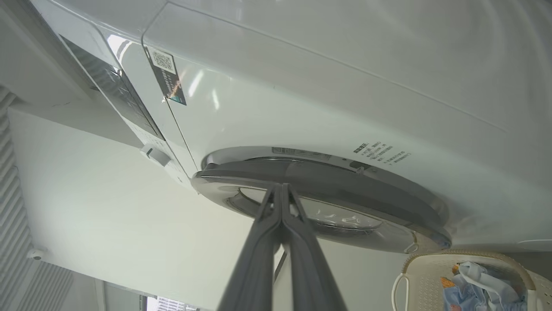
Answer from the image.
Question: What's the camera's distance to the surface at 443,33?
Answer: 16.2 centimetres or so.

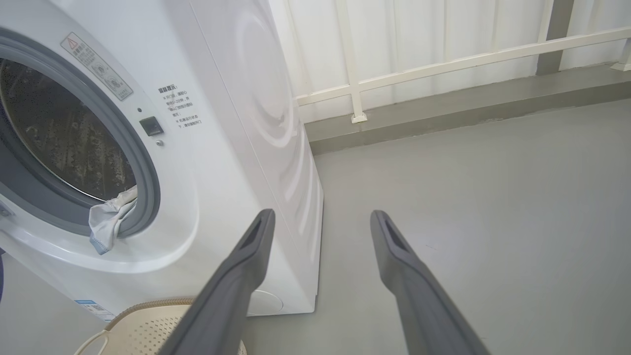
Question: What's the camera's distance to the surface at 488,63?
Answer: 100.0 centimetres or so.

